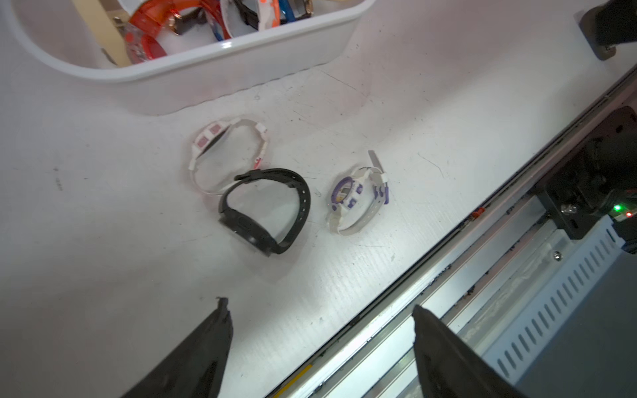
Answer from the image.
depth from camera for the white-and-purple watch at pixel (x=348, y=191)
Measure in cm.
about 18.1 cm

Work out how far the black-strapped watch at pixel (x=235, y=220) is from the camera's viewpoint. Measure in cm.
about 14.5 cm

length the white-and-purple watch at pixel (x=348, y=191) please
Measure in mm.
about 67 mm

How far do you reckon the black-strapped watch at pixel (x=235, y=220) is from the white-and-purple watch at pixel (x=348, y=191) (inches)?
about 3.5 in

